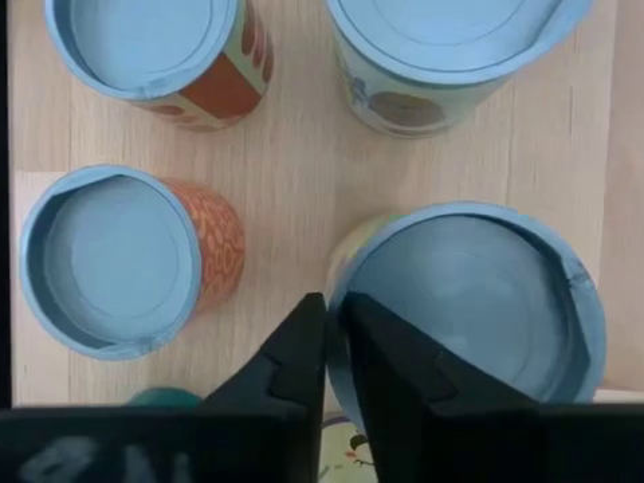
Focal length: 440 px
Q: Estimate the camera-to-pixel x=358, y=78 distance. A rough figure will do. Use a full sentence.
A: The estimated depth of pixel x=358, y=78 from the camera is 12 centimeters.
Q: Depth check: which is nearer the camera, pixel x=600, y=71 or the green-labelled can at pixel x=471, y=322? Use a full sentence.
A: Comparing pixel x=600, y=71 and the green-labelled can at pixel x=471, y=322, the smaller distance from the camera belongs to the green-labelled can at pixel x=471, y=322.
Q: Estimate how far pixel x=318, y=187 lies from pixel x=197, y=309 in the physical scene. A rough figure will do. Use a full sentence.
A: Pixel x=197, y=309 and pixel x=318, y=187 sit about 8 centimeters from each other.
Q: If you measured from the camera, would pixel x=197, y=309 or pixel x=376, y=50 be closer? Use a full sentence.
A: Between pixel x=376, y=50 and pixel x=197, y=309, the nearer to the camera turns out to be pixel x=376, y=50.
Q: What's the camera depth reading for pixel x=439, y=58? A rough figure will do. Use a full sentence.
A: Pixel x=439, y=58 is at a depth of 10 centimeters.
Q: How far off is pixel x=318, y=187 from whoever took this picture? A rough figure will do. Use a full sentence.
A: The distance from the camera to pixel x=318, y=187 is 19 centimeters.
